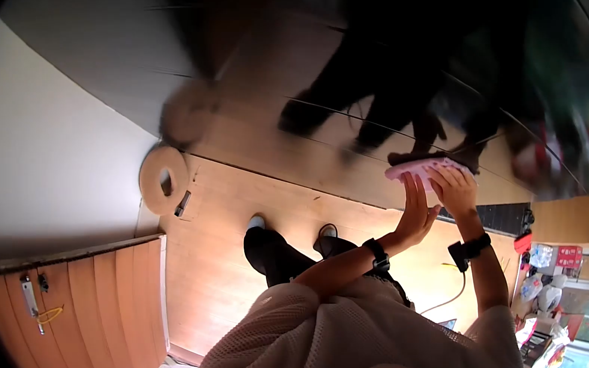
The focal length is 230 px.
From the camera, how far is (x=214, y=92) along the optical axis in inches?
45.42

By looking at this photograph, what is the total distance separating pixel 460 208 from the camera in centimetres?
37.1

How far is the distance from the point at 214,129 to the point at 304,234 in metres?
0.77

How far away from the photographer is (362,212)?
4.338 ft

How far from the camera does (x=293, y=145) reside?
1.29 m

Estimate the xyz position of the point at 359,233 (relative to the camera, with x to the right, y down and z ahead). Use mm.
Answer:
(381, 297, 1310)

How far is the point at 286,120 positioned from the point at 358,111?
54.3 centimetres

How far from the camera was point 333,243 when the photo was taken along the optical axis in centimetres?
117.7

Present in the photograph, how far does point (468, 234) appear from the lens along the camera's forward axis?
35.1cm

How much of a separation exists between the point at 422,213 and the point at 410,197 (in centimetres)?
4.1

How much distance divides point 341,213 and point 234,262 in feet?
2.29

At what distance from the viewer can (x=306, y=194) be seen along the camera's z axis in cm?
129.2

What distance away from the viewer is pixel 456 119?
1666mm

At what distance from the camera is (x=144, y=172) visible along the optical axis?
2.971 feet

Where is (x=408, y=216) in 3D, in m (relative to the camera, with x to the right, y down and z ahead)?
(0.235, 0.070, 0.433)

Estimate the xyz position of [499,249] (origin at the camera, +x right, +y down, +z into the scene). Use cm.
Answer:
(179.4, 61.9, 136.9)
